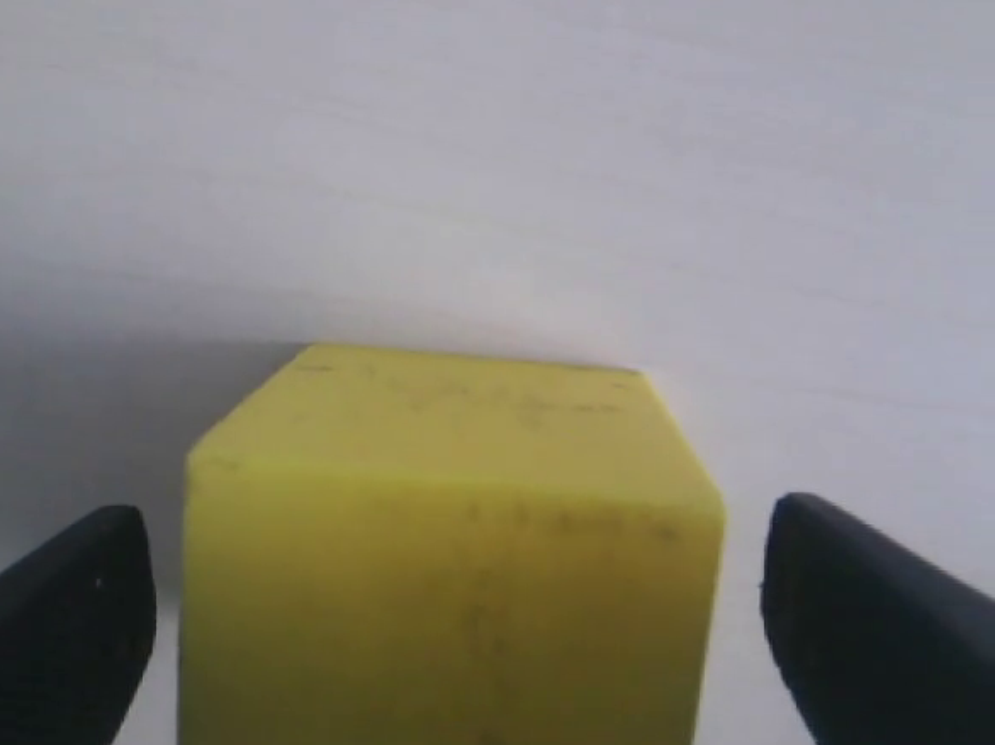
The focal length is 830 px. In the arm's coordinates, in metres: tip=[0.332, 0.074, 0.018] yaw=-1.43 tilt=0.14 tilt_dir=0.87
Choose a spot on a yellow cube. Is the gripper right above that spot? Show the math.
Yellow cube: at (452, 548)
Going straight down, the gripper lands at: (459, 565)
Offset right in the picture ~ 0.000 m
Offset up in the picture ~ 0.014 m
Picture right, in the arm's axes = (cos(yaw), sin(yaw)) = (cos(-1.43), sin(-1.43)) = (0.140, -0.990)
Picture up, in the arm's axes = (-sin(yaw), cos(yaw)) = (0.990, 0.140)
Move = offset right * picture right + offset up * picture up = 0.000 * (0.140, -0.990) + 0.014 * (0.990, 0.140) = (0.014, 0.002) m
Target = tip + move = (0.332, 0.074) + (0.014, 0.002) = (0.346, 0.076) m
Distance to move = sqrt(0.014**2 + 0.002**2) = 0.014 m
Lined up (within 0.02 m)? 0.014 < 0.02, so yes
